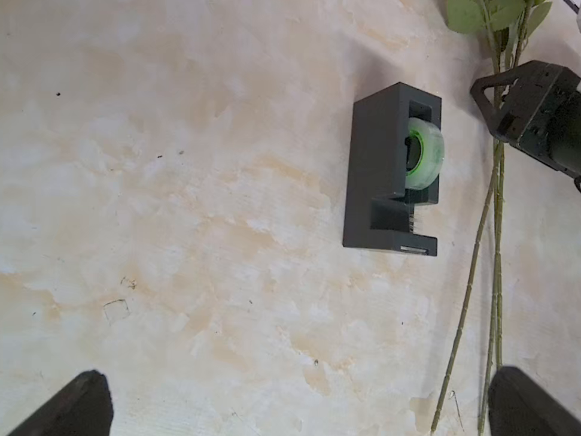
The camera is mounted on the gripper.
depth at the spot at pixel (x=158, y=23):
0.26 meters
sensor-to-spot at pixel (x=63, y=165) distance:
0.23 meters
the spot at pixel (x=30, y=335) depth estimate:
0.22 meters
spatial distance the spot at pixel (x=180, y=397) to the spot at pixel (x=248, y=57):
0.22 meters
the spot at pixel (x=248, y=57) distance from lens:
0.29 meters
